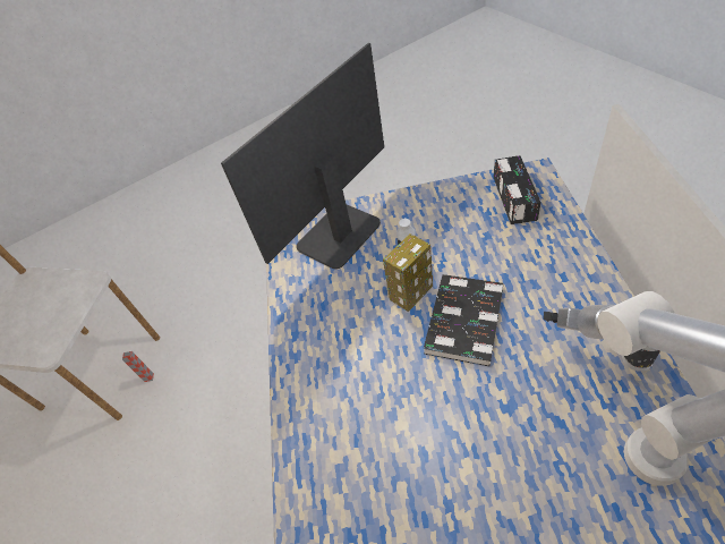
1. Determine whether the spot at column 459, row 254 or the box located at column 409, row 272 is closer to the camera.
the box located at column 409, row 272
2. From where this photo was taken, how far away is the book located at column 465, row 320, in meters?
1.22 m
3. Now find how far the book located at column 465, row 320 is from the monitor located at column 313, row 167. (Unit: meters)
0.53 m
4. For this image, determine the depth of the monitor located at column 313, row 167. (Unit: meters)
1.27 m
5. What's the distance to the spot at column 40, row 453 from the camera position, in meters?
2.05 m
6. Which has the lower depth value, the spot at column 458, row 305 or the spot at column 674, row 329?
the spot at column 674, row 329
